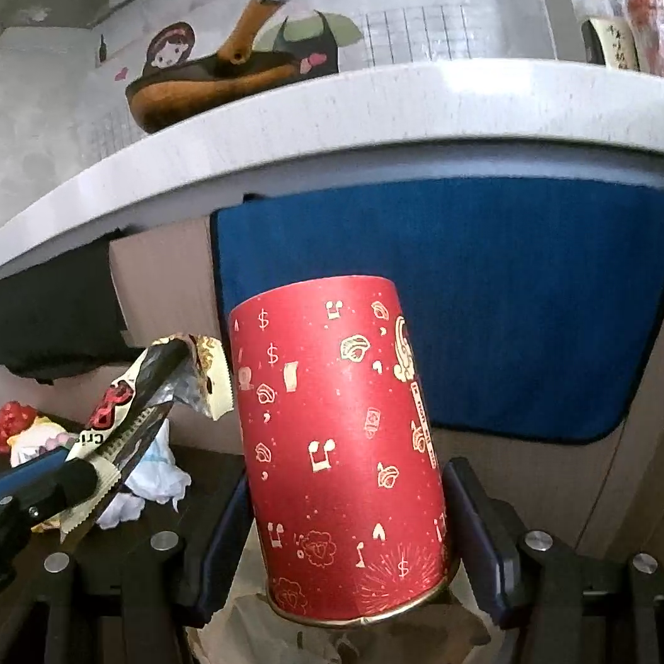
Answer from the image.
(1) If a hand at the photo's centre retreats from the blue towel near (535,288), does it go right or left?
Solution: left
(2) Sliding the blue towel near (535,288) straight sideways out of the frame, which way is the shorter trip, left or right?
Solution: right
